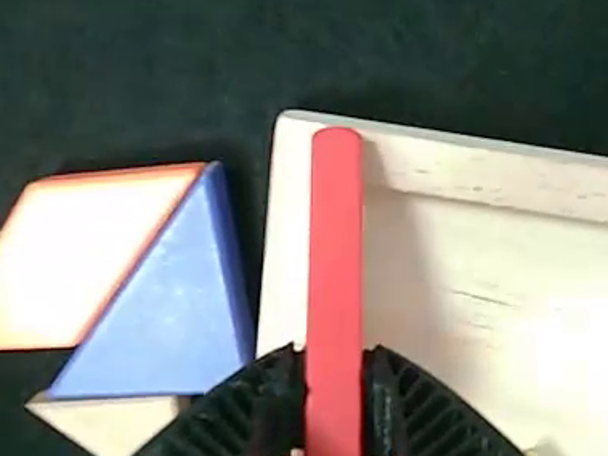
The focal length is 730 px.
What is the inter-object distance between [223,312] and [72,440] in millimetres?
57

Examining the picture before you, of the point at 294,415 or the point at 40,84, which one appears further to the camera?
the point at 40,84

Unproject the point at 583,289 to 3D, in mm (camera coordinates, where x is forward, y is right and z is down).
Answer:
(139, 55, 12)

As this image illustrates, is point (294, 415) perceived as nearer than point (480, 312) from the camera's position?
Yes

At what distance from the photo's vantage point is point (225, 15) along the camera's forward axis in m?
0.140

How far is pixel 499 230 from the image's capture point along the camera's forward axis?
0.139m

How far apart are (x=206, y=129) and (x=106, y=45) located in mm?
24

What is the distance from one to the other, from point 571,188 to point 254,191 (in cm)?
6.2

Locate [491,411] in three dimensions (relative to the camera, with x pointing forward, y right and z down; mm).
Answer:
(151, 40, 39)

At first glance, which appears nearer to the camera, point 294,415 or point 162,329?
point 294,415

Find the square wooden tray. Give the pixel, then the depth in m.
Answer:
(594, 203), 0.131 m

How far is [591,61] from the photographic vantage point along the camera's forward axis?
0.418ft

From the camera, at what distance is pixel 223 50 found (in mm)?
142

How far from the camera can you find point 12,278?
6.30 inches

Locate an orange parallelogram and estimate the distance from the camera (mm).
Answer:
(63, 257), 155 mm

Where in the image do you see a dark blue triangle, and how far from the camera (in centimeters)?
(166, 307), 15.3 centimeters

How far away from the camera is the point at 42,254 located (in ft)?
0.513

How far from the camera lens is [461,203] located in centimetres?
13.9

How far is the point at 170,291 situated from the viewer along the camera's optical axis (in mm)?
152
